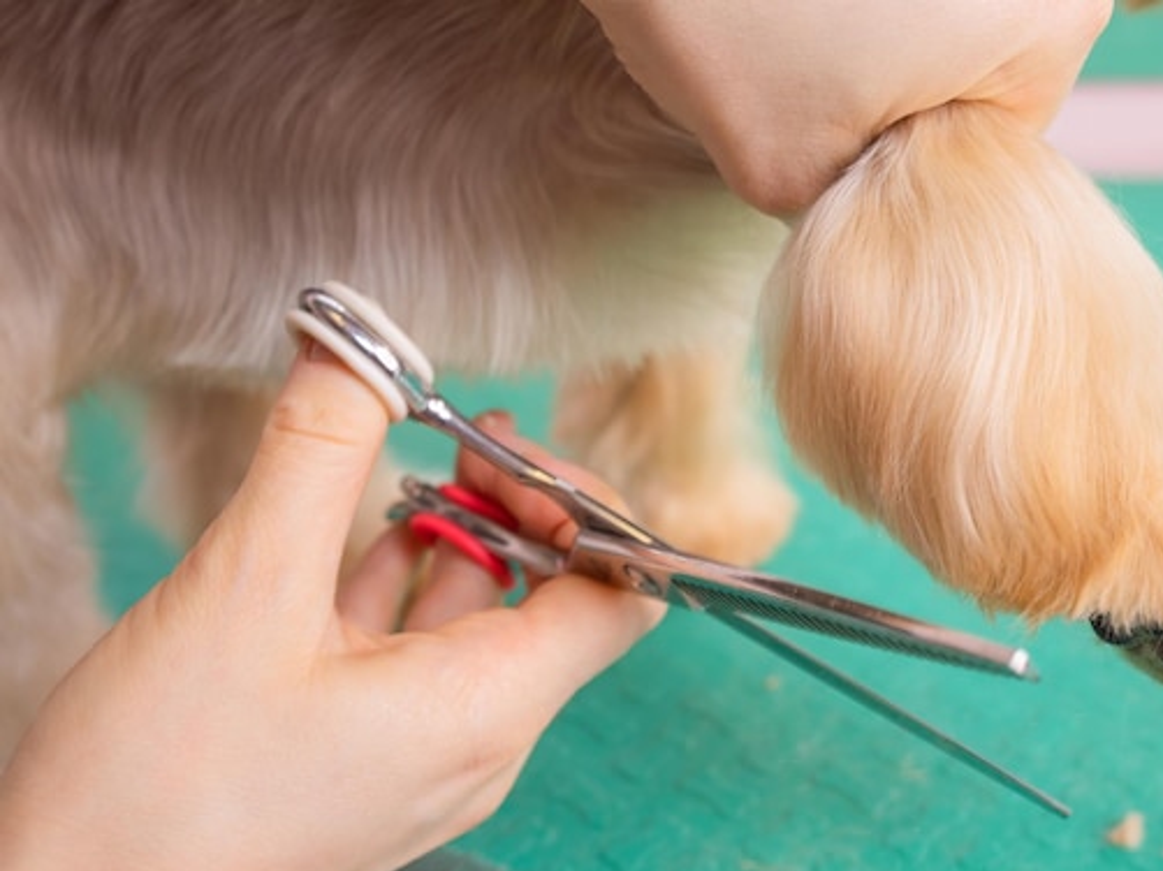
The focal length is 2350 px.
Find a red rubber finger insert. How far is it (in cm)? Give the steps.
Pixel: (462, 543)
Edges: (413, 515), (513, 577)
Size in the image = √((513 - 413)² + (577 - 515)²) = 118 px
True size ≈ 2.6 cm
Depth = focal length · true size / size in the image = 2350 · 2.6 / 118 = 51.8 cm
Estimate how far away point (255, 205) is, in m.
0.513
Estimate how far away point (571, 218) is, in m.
0.521
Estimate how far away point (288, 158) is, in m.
0.509
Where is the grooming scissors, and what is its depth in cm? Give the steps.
Pixel: (628, 540)
Edges: (288, 325), (1066, 811)
Size in the image = √((1066 - 288)² + (811 - 325)²) = 917 px
True size ≈ 17.4 cm
Depth = focal length · true size / size in the image = 2350 · 17.4 / 917 = 44.6 cm
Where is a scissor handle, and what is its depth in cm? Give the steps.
Pixel: (427, 404)
Edges: (302, 297), (663, 547)
Size in the image = √((663 - 302)² + (547 - 297)²) = 439 px
True size ≈ 7.9 cm
Depth = focal length · true size / size in the image = 2350 · 7.9 / 439 = 42.3 cm
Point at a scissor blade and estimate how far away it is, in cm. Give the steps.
Pixel: (784, 605)
Edges: (575, 550), (1034, 670)
Size in the image = √((1034 - 575)² + (670 - 550)²) = 474 px
True size ≈ 9.0 cm
Depth = focal length · true size / size in the image = 2350 · 9.0 / 474 = 44.6 cm
